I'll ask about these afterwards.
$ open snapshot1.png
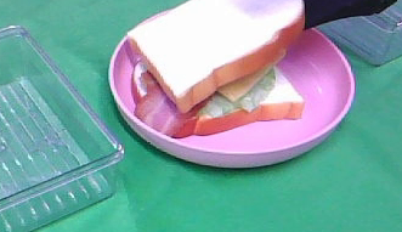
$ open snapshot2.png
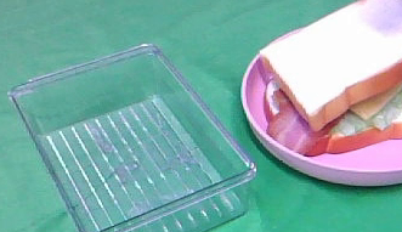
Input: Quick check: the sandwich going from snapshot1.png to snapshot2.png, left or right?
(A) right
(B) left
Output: A
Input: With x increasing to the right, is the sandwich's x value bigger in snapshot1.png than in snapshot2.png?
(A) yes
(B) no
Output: B
